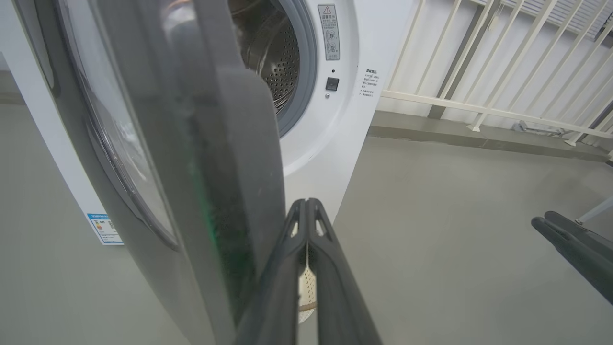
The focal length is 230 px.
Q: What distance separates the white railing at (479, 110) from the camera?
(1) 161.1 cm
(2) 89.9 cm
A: 1
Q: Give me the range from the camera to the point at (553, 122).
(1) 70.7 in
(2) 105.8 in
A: 1
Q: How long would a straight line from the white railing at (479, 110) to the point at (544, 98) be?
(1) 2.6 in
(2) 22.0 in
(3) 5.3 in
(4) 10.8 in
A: 2
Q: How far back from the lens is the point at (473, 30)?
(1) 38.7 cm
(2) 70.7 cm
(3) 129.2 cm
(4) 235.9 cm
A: 3
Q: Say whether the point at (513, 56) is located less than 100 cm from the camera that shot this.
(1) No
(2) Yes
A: 1
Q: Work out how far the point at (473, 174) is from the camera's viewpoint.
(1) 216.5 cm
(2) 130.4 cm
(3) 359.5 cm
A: 2
